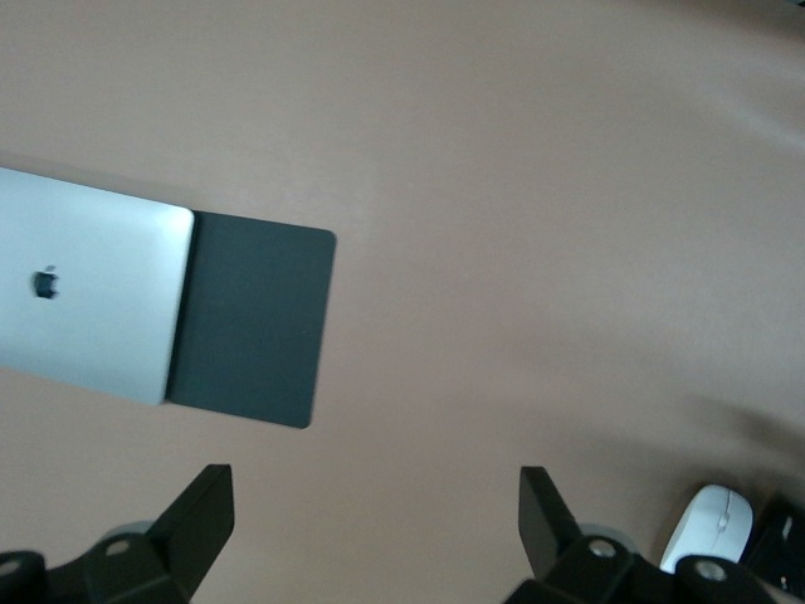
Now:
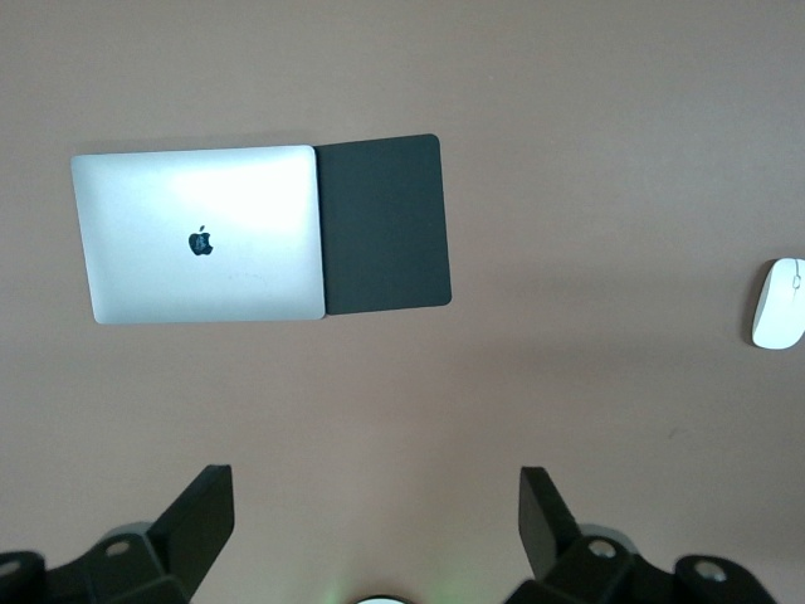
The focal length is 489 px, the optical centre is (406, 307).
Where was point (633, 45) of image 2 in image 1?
[581, 190]
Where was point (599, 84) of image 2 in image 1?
[534, 224]
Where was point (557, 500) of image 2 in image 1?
on the gripper
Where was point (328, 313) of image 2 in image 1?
[168, 401]
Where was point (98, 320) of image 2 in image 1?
out of view
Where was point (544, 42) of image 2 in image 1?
[480, 161]
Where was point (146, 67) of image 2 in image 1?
[37, 77]
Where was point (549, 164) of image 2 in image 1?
[457, 298]
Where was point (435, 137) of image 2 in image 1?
[333, 236]
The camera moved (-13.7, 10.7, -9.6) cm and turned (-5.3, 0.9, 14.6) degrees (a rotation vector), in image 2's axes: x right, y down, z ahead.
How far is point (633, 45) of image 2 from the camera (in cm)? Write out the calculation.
Same point in image 1: (581, 190)
Lens distortion: small
With the camera's turn undone = (581, 190) rotated by (5.3, -0.9, -14.6) degrees = (536, 101)
Parallax in x = 536 − 633 = -97 px
Pixels from centre = 536 − 406 = 130 px
Depth = (focal length × move right − pixels from centre × move ahead) / parallax = (489 × (-13.7) − 130 × (-9.6)) / (-97) = (-6699.3 − (-1248)) / (-97) = -5451.3 / (-97) = 56.2 cm
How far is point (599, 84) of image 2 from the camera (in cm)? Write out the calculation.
Same point in image 1: (534, 224)
Lens distortion: small
With the camera's turn undone = (534, 224) rotated by (5.3, -0.9, -14.6) degrees = (497, 148)
Parallax in x = 497 − 599 = -102 px
Pixels from centre = 497 − 406 = 91 px
Depth = (focal length × move right − pixels from centre × move ahead) / parallax = (489 × (-13.7) − 91 × (-9.6)) / (-102) = (-6699.3 − (-873.6)) / (-102) = -5825.7 / (-102) = 57.1 cm
